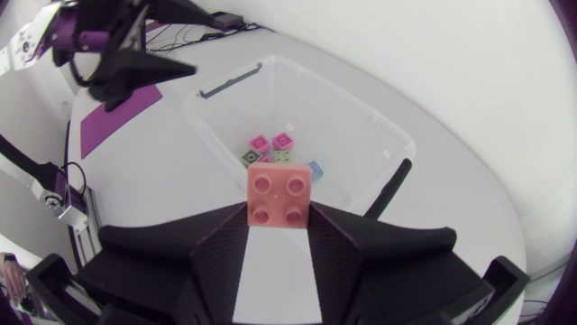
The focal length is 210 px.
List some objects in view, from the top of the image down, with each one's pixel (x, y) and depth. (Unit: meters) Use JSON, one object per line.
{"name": "black power adapter", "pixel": [222, 21], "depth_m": 0.814}
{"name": "pink toy brick", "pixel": [282, 142], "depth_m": 0.418}
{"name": "pink toy brick", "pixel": [259, 143], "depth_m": 0.409}
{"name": "clear plastic bin", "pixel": [357, 149], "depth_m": 0.301}
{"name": "light green toy brick", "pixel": [280, 156], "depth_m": 0.392}
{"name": "blue toy brick", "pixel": [317, 173], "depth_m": 0.373}
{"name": "pink toy brick", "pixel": [279, 195], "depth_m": 0.094}

